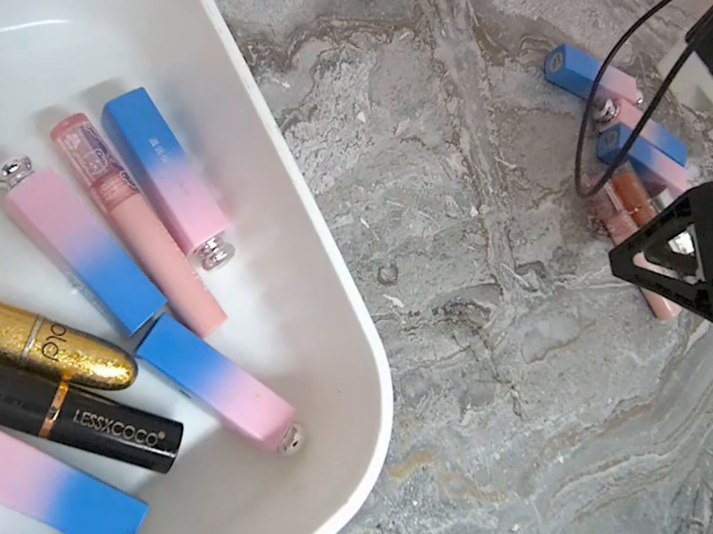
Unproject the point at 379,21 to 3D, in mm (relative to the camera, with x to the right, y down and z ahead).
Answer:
(13, -138, 374)

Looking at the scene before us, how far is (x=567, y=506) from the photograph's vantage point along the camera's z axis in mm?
367

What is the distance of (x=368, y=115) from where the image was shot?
0.36m

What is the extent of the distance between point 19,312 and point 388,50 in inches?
9.41

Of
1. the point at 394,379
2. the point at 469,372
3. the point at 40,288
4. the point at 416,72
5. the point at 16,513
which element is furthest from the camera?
the point at 416,72

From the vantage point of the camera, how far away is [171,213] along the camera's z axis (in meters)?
0.27

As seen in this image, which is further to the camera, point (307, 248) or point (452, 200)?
point (452, 200)

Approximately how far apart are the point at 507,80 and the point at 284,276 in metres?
0.22

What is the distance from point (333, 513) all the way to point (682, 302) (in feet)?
0.74

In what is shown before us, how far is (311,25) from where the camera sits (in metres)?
0.35

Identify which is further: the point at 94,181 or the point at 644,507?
the point at 644,507

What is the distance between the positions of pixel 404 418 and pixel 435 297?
64 millimetres

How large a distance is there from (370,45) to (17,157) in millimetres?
198

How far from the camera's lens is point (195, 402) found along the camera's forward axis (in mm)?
270

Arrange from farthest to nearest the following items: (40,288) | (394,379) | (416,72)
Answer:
(416,72) → (394,379) → (40,288)

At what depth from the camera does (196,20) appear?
255mm

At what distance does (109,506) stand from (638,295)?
0.35m

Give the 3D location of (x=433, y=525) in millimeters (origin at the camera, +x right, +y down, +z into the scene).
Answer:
(38, 120, 324)

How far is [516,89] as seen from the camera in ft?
1.37

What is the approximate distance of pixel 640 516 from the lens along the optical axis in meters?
0.39

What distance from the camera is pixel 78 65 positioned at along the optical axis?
0.28 meters

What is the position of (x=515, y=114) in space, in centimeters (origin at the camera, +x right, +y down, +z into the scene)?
(10.4, -9.4, 41.3)

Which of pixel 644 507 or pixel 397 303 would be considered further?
pixel 644 507
